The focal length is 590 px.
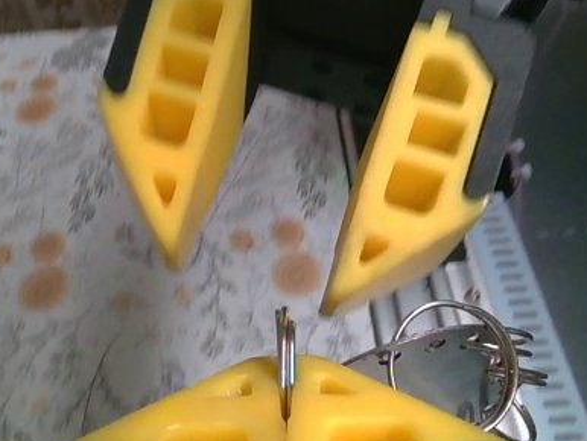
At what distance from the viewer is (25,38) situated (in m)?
0.667

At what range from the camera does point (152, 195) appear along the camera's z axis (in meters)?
0.119

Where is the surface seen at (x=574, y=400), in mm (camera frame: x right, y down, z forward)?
(190, 122, 419)

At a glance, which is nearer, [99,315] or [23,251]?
[99,315]

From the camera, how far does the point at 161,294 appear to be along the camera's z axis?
1.537ft

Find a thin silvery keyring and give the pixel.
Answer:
[283,355]

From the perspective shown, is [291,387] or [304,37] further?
[304,37]

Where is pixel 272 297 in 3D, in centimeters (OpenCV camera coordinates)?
(-1.6, 5.9, 46.7)

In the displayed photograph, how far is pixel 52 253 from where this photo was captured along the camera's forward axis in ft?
1.613

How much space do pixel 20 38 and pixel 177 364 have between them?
0.457 meters

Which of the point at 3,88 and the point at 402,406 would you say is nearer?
the point at 402,406

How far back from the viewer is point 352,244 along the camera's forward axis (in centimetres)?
11.9

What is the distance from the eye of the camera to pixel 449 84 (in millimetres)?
127

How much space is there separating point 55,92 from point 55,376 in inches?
12.46

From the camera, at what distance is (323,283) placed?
0.473 meters

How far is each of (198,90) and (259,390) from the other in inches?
2.59

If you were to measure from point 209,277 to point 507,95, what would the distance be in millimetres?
379

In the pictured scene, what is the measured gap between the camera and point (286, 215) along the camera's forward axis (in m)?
0.513
